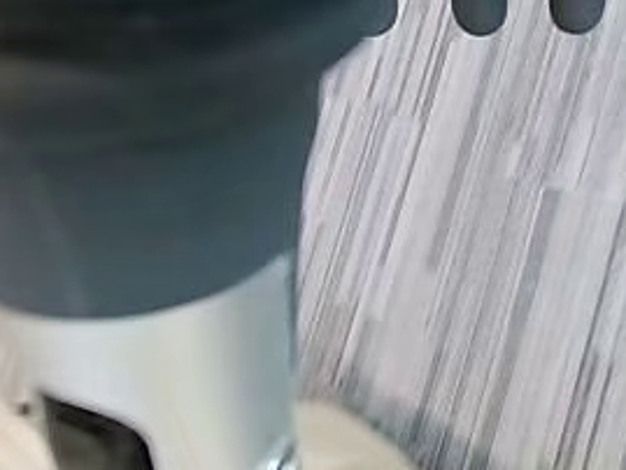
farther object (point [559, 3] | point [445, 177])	Point [445, 177]
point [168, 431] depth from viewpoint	7 centimeters
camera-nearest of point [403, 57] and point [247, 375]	Point [247, 375]
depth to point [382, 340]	107 centimeters
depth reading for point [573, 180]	84 centimeters
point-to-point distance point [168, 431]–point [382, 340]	102 centimeters
